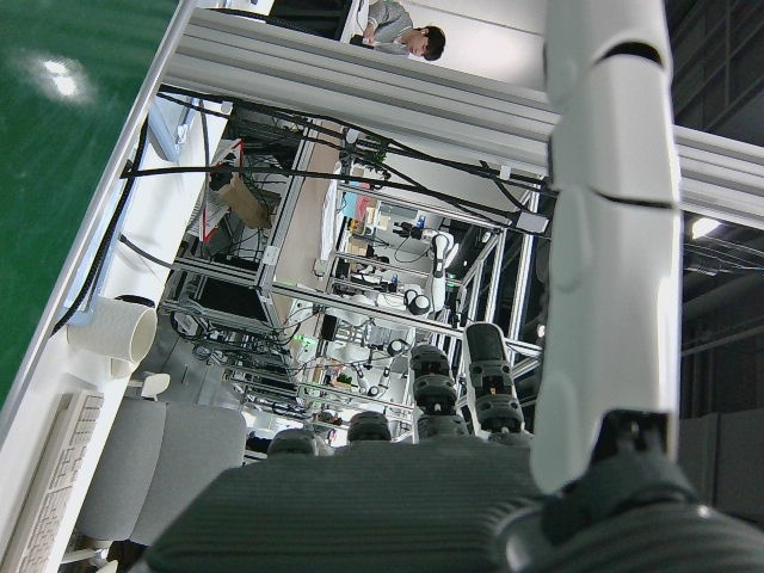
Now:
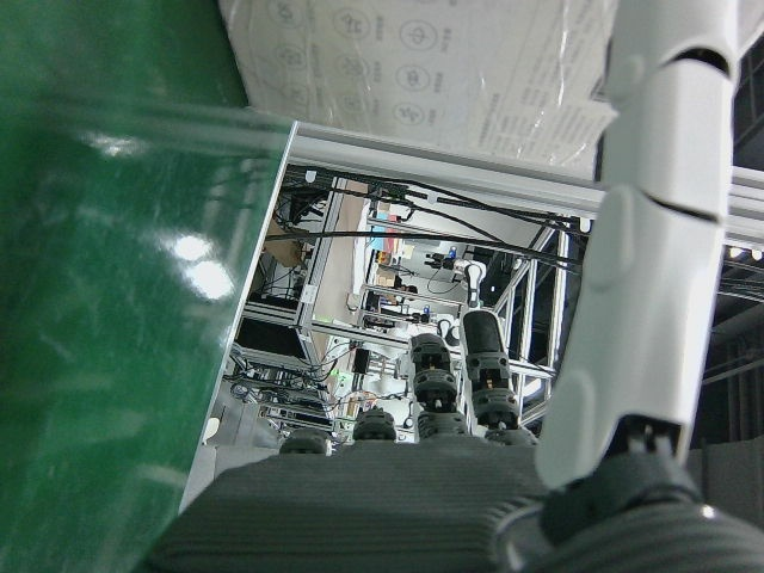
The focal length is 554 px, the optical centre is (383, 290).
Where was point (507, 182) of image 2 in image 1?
[425, 121]
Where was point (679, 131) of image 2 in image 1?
moved
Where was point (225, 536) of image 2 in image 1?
on the gripper
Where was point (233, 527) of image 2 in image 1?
on the gripper
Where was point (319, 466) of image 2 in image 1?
on the gripper
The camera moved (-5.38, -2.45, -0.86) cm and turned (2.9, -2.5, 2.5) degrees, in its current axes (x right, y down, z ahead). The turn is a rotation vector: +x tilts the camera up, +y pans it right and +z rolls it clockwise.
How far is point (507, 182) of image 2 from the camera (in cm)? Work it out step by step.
Match in image 1: (425, 121)
Lens distortion: small
Corrected for the turn = (425, 121) rotated by (-2.9, 2.5, -2.5) degrees = (442, 148)
Parallax in x = 442 − 507 = -65 px
Pixels from centre = 442 − 383 = 59 px
Depth = (focal length × move right − pixels from centre × move ahead) / parallax = (554 × (-5.38) − 59 × (-0.86)) / (-65) = (-2980.52 − (-50.74)) / (-65) = -2929.78 / (-65) = 45.1 cm
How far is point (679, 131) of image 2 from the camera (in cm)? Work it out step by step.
Match in image 1: it moved, so can't triangulate
Depth ≈ 6.9 cm
